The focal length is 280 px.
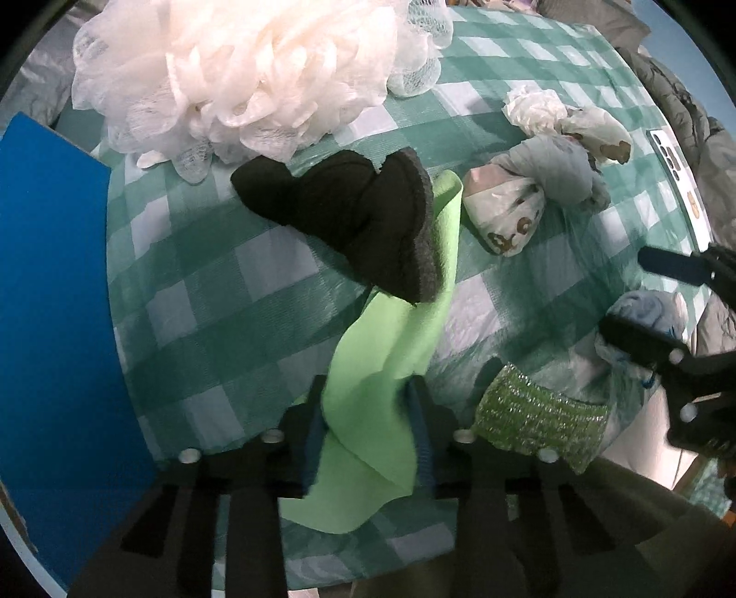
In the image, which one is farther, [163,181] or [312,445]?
[163,181]

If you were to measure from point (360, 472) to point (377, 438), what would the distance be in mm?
19

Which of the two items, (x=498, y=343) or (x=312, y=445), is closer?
(x=312, y=445)

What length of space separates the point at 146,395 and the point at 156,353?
0.084ft

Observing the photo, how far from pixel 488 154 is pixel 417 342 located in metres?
0.094

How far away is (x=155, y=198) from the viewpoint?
0.111 metres

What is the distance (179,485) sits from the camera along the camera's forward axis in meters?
0.052

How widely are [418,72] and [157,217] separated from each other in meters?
0.159

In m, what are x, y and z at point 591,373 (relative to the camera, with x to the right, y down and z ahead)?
(0.115, 0.033, 0.107)

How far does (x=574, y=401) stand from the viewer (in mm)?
104

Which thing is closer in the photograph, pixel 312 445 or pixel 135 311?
pixel 312 445

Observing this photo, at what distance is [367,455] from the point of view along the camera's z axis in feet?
0.337

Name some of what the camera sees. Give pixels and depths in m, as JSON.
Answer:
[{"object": "green cloth", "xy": [391, 368], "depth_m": 0.103}]

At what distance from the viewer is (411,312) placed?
0.105 metres

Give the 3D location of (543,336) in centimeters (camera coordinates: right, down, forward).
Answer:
(7.9, 1.2, 10.8)

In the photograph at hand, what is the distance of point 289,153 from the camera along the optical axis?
106 mm

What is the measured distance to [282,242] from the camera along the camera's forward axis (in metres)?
0.110

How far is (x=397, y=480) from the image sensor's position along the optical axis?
0.340 feet
